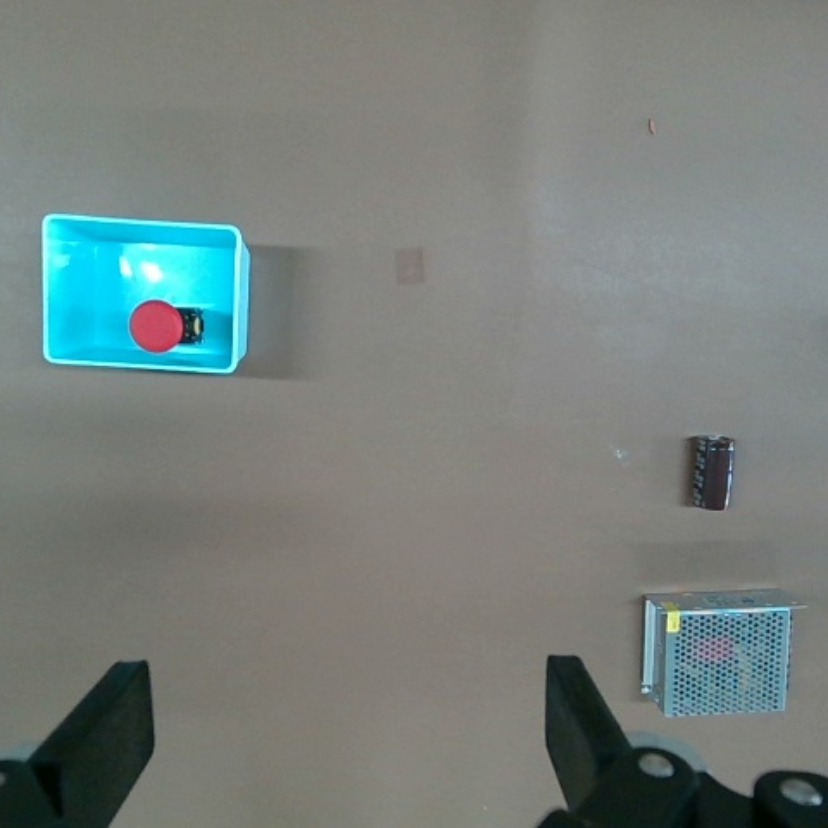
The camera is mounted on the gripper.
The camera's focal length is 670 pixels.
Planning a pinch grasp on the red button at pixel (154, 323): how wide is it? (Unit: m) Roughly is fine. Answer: 0.04 metres
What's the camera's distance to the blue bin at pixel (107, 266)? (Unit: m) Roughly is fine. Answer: 0.56 metres
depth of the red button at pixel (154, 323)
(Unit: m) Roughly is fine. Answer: 0.49 metres
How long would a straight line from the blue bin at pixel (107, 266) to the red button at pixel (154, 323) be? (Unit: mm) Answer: 111 millimetres
